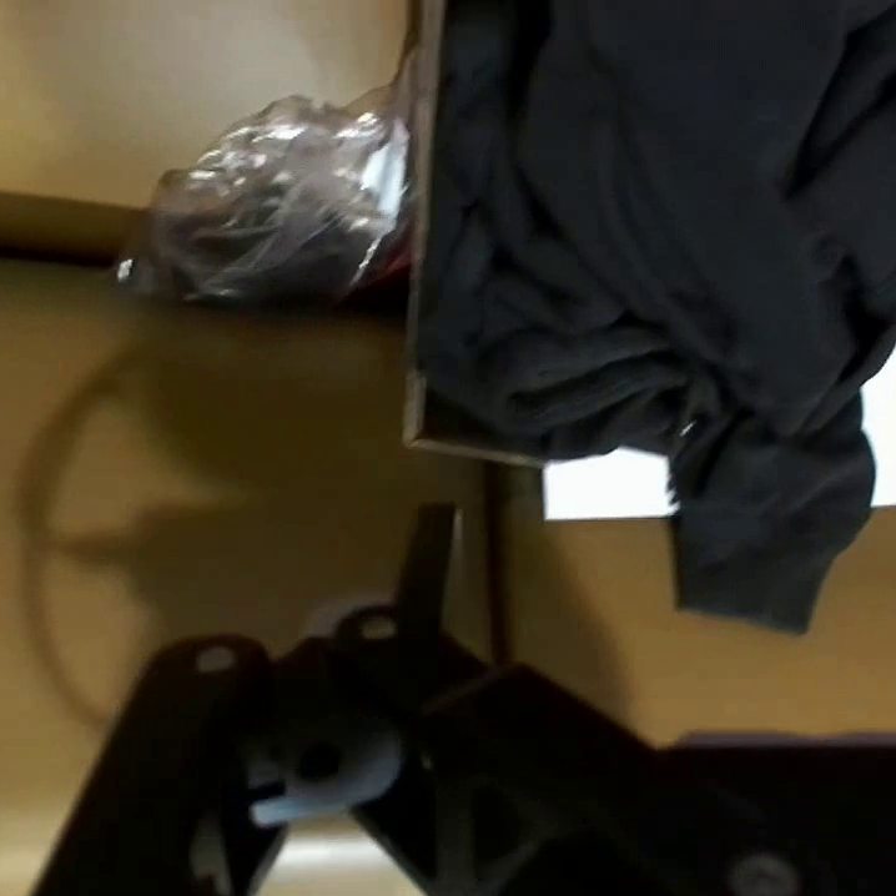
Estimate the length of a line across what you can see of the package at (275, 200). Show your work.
Real span ~ 13.6 cm
Endpoints: (247, 119), (311, 305)
Span in pixels = sqrt((311 - 247)**2 + (305 - 119)**2) = 197 px
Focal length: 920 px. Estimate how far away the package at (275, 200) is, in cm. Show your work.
Distance = focal length * real span / span in pixels = 920 * 13.6 / 197 = 63.5 cm
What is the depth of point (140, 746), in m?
0.09
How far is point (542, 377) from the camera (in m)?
0.48
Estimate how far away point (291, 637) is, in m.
0.46
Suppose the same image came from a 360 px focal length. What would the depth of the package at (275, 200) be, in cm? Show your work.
Distance = focal length * real span / span in pixels = 360 * 13.6 / 197 = 24.9 cm
